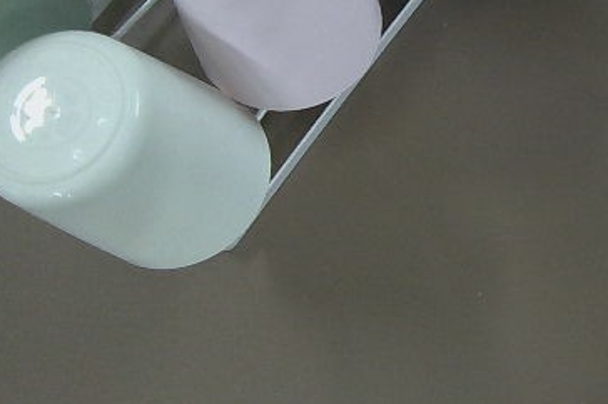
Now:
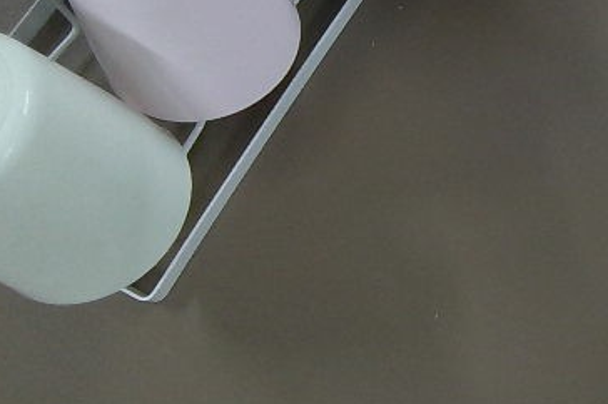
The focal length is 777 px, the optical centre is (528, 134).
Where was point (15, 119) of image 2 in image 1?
[126, 129]
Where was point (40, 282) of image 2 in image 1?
[135, 255]
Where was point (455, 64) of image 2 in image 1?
[522, 53]
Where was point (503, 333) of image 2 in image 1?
[540, 316]
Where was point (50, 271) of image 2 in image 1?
[145, 248]
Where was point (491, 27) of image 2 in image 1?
[562, 19]
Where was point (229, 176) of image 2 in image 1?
[301, 142]
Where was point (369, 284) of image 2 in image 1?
[421, 256]
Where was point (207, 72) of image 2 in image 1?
[295, 74]
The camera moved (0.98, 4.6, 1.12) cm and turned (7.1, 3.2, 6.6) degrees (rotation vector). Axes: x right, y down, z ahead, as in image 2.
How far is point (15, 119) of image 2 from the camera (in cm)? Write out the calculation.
Match in image 1: (126, 129)
Lens distortion: small
With the camera's turn undone = (126, 129) rotated by (-7.1, -3.2, -6.6) degrees = (72, 278)
Disparity in y = 278 - 119 = 159 px
Pixels from centre = 278 - 134 = 144 px
Depth = (focal length * move down - pixels from centre * move ahead) / disparity = (777 * 4.6 - 144 * 1.12) / 159 = (3574.2 - 161.28) / 159 = 3412.92 / 159 = 21.5 cm
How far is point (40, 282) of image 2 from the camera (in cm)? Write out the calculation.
Match in image 1: (135, 255)
Lens distortion: small
With the camera's turn undone = (135, 255) rotated by (-7.1, -3.2, -6.6) degrees = (89, 412)
Disparity in y = 412 - 282 = 130 px
Pixels from centre = 412 - 134 = 278 px
Depth = (focal length * move down - pixels from centre * move ahead) / disparity = (777 * 4.6 - 278 * 1.12) / 130 = (3574.2 - 311.36) / 130 = 3262.84 / 130 = 25.1 cm
